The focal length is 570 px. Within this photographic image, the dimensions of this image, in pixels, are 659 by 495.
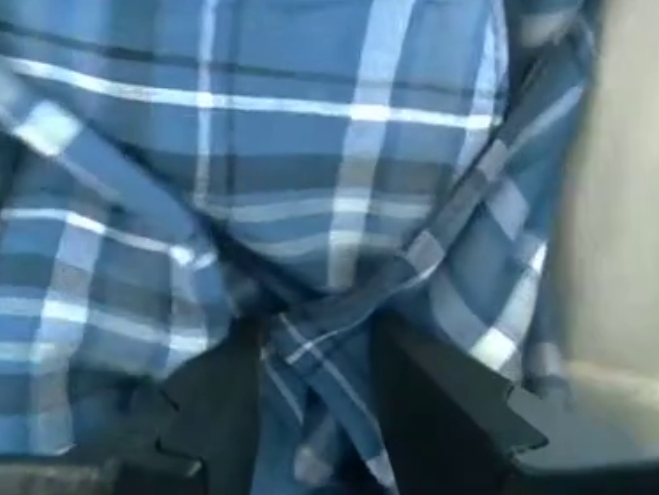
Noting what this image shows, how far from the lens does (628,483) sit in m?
0.046

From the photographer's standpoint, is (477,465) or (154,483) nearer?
(154,483)

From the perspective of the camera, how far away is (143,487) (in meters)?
0.037

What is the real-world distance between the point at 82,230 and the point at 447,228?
68 millimetres

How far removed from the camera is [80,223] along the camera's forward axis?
104mm

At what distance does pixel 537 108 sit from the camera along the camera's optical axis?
108 mm

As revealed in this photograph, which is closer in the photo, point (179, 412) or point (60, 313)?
point (179, 412)

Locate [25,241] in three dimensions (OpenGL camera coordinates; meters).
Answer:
(-0.057, 0.001, -0.102)

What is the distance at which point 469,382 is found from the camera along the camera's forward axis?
0.078 metres

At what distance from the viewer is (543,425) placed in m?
0.067

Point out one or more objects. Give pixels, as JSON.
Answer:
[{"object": "box wall", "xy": [656, 184]}, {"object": "plaid shirt", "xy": [310, 352]}]

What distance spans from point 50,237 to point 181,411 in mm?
55

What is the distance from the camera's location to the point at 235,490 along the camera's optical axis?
0.074 metres

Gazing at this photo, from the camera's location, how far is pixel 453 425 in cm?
7.4

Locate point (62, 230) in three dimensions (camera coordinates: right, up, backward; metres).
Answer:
(-0.050, 0.003, -0.103)

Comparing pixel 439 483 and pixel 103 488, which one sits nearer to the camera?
pixel 103 488

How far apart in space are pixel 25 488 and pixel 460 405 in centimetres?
5.2

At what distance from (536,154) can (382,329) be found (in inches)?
1.69
